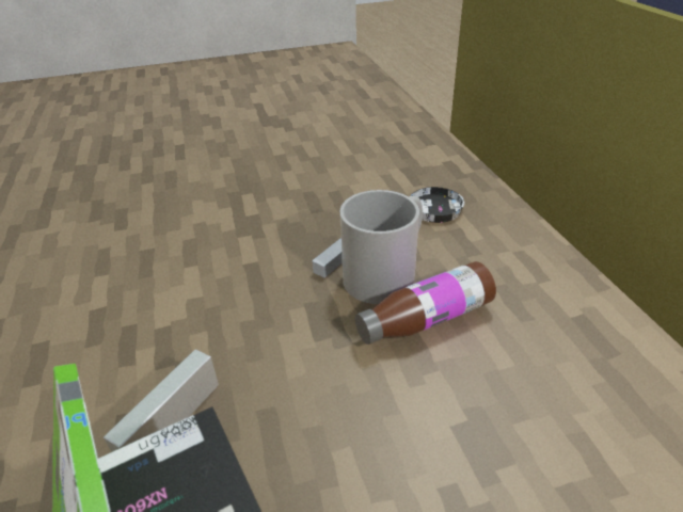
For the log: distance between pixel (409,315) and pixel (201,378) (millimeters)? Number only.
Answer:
189
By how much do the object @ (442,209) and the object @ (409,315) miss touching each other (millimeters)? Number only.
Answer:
118
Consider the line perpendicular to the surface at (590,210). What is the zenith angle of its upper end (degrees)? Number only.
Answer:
90
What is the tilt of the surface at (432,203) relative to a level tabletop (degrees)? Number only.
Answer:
0
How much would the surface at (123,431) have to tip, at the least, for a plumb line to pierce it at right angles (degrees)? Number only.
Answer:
0
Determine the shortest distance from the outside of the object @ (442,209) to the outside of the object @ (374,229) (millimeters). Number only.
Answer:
59
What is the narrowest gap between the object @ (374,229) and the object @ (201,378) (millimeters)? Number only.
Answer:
165
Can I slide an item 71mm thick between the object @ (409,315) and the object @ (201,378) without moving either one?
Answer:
Yes.
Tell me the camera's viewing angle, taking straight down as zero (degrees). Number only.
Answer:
52
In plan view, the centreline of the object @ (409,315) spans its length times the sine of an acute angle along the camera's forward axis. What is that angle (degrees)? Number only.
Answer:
27
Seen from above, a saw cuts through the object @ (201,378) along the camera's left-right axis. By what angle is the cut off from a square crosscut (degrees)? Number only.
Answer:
32
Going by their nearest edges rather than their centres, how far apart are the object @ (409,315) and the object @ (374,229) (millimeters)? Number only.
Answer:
15
